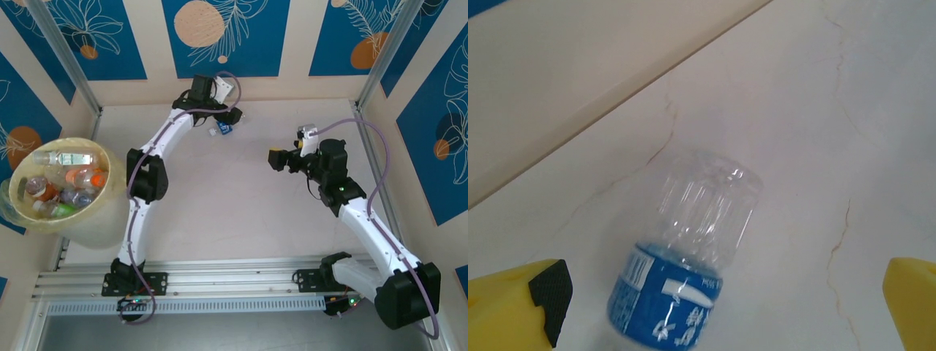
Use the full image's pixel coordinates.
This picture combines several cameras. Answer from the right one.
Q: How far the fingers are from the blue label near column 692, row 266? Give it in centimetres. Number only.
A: 10.0
